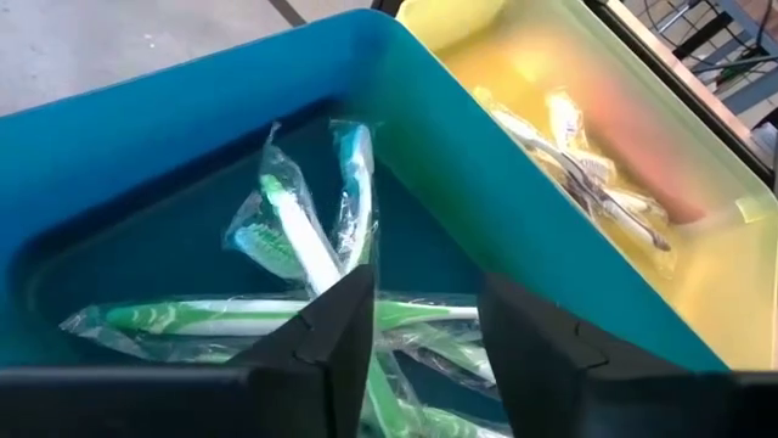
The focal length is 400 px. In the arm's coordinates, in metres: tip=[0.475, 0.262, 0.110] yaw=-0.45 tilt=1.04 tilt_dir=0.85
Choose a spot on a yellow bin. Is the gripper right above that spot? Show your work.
Yellow bin: at (584, 170)
Spot straight below the gripper: (351, 356)
Gap right in the image: about 0.147 m
Gap up in the image: about 0.135 m
Image right, in the arm's axes = (cos(yaw), sin(yaw)) = (cos(-0.45), sin(-0.45)) = (0.900, -0.435)
Image up, in the arm's axes = (-sin(yaw), cos(yaw)) = (0.435, 0.900)
Move = gap right * image right + gap up * image up = 0.147 * (0.900, -0.435) + 0.135 * (0.435, 0.900) = (0.191, 0.058) m
New position = tip + move = (0.475, 0.262) + (0.191, 0.058) = (0.666, 0.320) m
Length of the move = sqrt(0.191^2 + 0.058^2) = 0.200 m
Lined up (within 0.02 m)? 0.200 >= 0.02, so no
